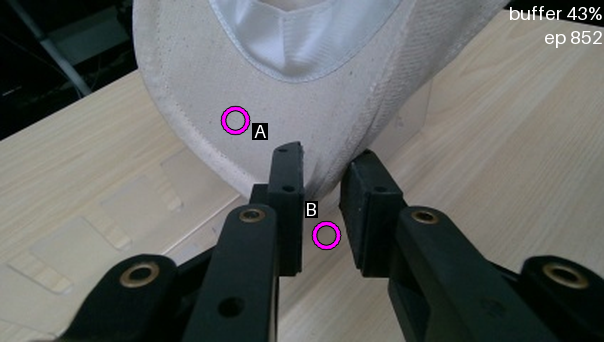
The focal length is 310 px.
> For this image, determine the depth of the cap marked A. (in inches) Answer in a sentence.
The cap marked A sits about 7.1 inches away.
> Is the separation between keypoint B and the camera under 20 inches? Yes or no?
yes
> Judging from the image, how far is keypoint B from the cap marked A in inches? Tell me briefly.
Just about 3.9 inches.
